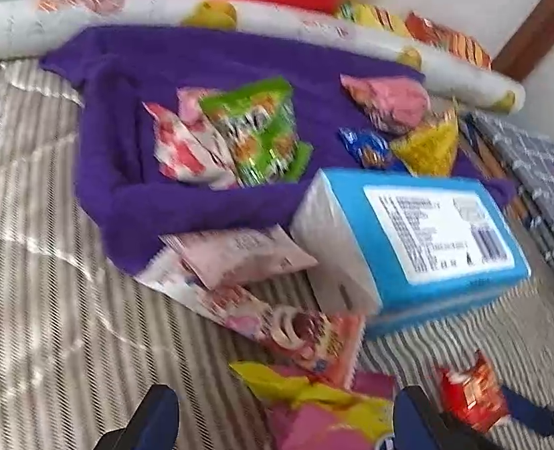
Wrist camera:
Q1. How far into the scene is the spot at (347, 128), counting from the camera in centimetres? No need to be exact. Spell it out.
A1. Thirty-seven centimetres.

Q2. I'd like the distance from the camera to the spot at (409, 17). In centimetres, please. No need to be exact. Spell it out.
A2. Fifty-nine centimetres.

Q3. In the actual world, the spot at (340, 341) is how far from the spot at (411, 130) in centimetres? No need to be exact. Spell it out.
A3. Twenty-four centimetres.

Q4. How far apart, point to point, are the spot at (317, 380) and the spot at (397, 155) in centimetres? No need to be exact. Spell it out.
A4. Twenty-four centimetres.

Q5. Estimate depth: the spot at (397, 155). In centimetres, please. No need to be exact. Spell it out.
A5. Thirty-six centimetres.

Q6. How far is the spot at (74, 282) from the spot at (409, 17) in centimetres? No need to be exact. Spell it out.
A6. Sixty-three centimetres.

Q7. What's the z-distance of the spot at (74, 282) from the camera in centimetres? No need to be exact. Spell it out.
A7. Twenty centimetres.

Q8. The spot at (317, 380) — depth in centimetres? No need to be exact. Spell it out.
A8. Nineteen centimetres.

